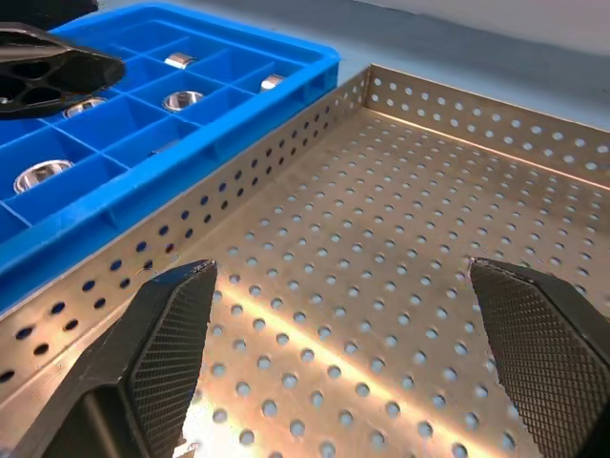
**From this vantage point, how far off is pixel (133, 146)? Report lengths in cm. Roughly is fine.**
Approximately 26 cm.

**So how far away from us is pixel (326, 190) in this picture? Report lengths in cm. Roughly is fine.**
Approximately 28 cm.

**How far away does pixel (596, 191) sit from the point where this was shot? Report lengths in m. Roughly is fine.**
Approximately 0.29 m.

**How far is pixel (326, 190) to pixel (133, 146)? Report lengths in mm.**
Approximately 140 mm.

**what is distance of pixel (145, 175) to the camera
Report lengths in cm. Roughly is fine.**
Approximately 20 cm.

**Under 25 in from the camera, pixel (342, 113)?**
Yes.

